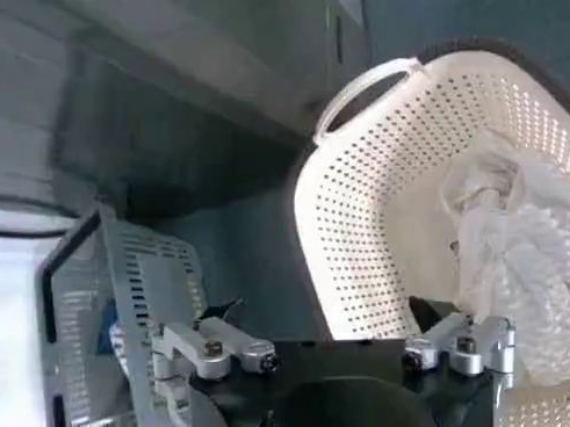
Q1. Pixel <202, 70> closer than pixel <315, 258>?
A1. Yes

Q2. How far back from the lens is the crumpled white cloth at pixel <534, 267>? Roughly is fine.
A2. 377 mm

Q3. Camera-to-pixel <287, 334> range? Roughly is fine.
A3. 665 mm

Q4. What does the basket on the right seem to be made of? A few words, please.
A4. Perforated plastic

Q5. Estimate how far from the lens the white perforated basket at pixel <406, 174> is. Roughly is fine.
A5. 517 mm

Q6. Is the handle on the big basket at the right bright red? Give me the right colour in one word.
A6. White

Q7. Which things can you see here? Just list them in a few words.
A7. Two baskets, crumpled white material, gripper fingers

